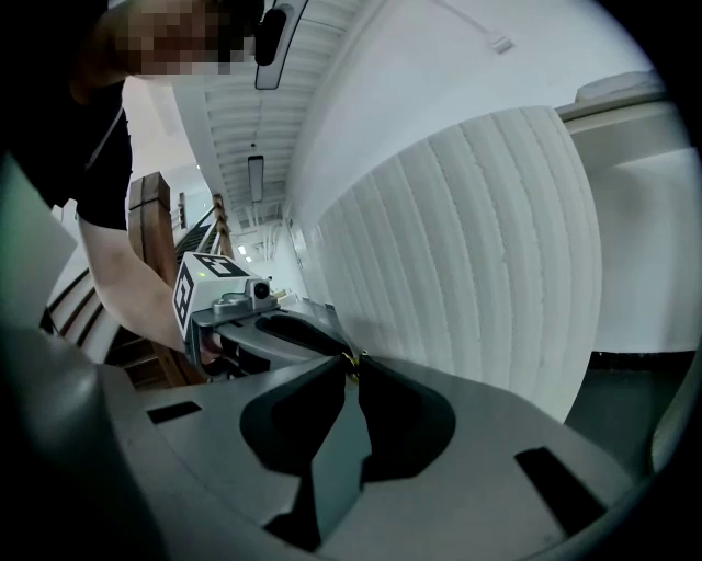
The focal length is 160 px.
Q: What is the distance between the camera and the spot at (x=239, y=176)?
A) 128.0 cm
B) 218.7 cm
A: B
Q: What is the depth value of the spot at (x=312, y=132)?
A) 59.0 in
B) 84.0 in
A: A
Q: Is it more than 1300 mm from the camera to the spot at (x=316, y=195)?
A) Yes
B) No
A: A
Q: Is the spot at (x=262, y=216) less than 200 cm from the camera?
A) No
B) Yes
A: A
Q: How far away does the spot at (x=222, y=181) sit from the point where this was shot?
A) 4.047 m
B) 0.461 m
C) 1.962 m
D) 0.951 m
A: C
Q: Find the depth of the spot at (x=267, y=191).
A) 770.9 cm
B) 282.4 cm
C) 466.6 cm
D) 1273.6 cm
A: B
